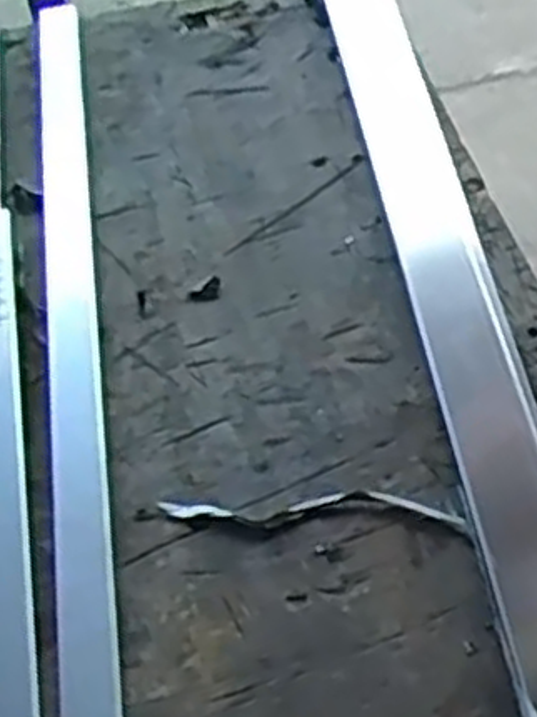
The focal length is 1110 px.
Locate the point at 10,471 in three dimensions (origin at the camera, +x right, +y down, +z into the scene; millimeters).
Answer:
(-134, 60, 598)

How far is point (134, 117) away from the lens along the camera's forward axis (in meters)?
0.779

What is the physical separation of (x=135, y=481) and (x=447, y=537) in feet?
0.544

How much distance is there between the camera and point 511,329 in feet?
2.027

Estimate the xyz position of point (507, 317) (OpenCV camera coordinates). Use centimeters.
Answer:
(13.6, -2.3, 62.4)

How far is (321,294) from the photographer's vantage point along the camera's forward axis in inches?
26.01

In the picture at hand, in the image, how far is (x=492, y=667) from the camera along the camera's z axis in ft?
1.636

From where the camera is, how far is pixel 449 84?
2.300 m

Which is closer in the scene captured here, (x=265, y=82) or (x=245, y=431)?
(x=245, y=431)

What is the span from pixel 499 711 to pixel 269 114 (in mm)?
444

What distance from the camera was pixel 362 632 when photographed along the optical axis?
521 millimetres

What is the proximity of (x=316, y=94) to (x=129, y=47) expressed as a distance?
143mm

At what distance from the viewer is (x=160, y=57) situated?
2.636 ft

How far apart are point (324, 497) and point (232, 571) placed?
2.42 inches

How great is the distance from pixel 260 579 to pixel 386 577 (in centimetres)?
6.1

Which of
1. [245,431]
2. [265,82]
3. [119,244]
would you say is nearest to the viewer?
[245,431]

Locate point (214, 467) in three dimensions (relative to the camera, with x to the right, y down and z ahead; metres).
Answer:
(-0.028, 0.058, 0.588)

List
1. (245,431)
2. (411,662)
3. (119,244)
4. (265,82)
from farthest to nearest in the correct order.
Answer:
1. (265,82)
2. (119,244)
3. (245,431)
4. (411,662)

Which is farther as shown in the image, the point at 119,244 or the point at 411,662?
the point at 119,244

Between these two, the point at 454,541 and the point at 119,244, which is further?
the point at 119,244

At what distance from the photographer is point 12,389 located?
24.91 inches

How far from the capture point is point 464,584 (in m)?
0.527

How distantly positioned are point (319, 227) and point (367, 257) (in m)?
0.040
